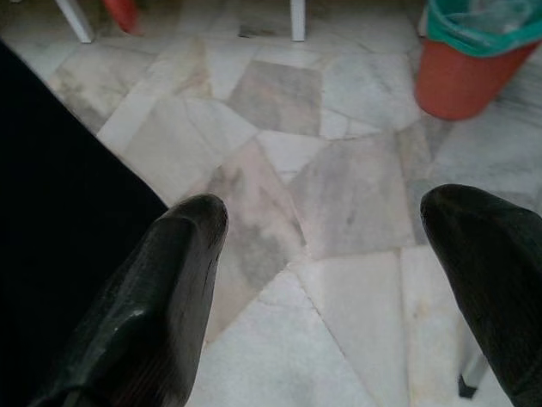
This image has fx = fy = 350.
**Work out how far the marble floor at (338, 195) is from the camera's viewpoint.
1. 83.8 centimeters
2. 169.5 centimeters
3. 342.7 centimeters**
1. 83.8 centimeters

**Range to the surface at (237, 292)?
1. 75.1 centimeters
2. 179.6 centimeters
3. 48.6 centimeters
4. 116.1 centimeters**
1. 75.1 centimeters

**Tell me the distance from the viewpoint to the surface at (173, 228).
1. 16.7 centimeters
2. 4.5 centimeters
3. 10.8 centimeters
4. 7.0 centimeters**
4. 7.0 centimeters

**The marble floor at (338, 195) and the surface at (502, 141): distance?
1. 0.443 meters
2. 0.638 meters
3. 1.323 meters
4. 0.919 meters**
1. 0.443 meters

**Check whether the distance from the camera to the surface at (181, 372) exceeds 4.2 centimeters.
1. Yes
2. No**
1. Yes

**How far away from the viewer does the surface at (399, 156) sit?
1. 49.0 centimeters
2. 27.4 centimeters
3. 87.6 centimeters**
3. 87.6 centimeters

